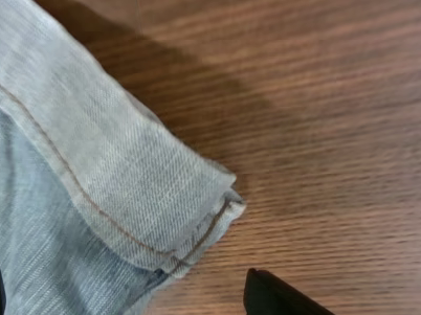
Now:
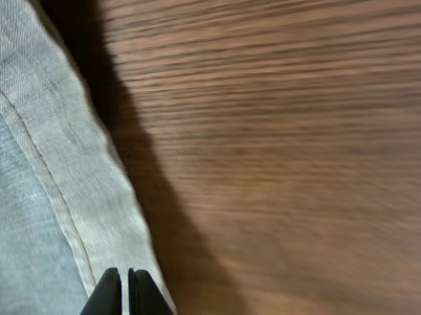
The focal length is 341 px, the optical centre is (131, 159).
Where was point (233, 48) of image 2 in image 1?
[262, 68]
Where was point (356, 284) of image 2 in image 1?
[400, 268]
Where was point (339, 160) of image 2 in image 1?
[370, 156]
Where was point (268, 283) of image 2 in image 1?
[318, 285]
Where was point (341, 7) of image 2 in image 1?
[356, 24]
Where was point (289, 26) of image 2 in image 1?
[312, 43]
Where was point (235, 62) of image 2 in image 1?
[265, 79]
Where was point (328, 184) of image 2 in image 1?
[362, 179]
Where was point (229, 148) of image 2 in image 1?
[267, 159]
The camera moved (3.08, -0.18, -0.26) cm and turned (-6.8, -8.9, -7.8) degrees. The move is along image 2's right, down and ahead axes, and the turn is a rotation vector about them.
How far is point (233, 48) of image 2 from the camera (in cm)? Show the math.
In image 1: (262, 68)
Lens distortion: small
Without the rotation = (262, 68) rotated by (6.8, 8.9, 7.8) degrees = (350, 39)
Shift in x = 350 − 233 = 117 px
Pixels from centre = 350 − 131 = 219 px
Depth = (focal length × move right − pixels from centre × move ahead) / shift = (341 × 3.08 − 219 × (-0.26)) / 117 = (1050.28 − (-56.94)) / 117 = 1107.22 / 117 = 9.5 cm
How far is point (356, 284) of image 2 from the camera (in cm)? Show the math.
In image 1: (400, 268)
Lens distortion: small
Without the rotation = (400, 268) rotated by (6.8, 8.9, 7.8) degrees = (467, 280)
Shift in x = 467 − 356 = 111 px
Pixels from centre = 467 − 131 = 336 px
Depth = (focal length × move right − pixels from centre × move ahead) / shift = (341 × 3.08 − 336 × (-0.26)) / 111 = (1050.28 − (-87.36)) / 111 = 1137.64 / 111 = 10.2 cm
